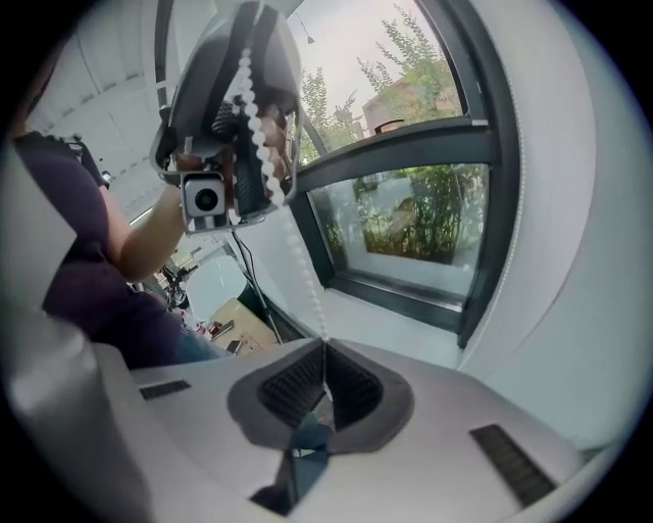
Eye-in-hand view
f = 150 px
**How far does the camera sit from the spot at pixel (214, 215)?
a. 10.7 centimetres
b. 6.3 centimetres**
a

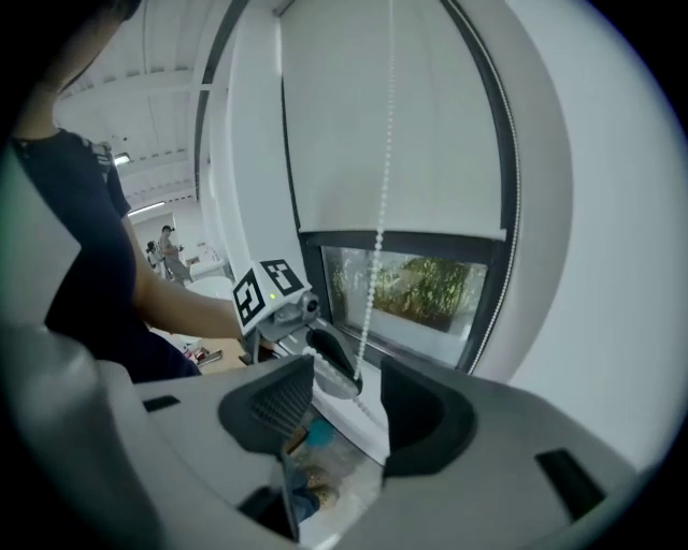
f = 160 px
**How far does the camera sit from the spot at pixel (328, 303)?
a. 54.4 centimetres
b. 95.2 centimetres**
b

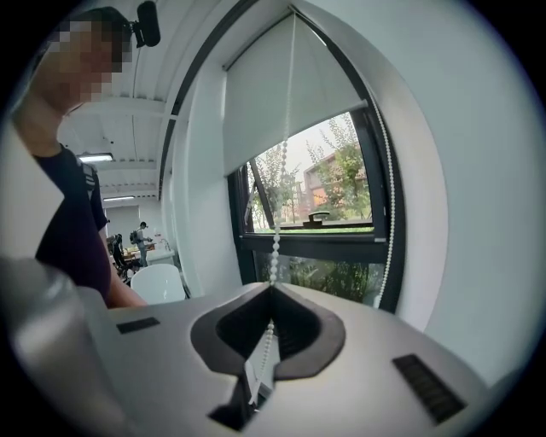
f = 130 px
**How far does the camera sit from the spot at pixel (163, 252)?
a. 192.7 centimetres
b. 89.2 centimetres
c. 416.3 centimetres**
a

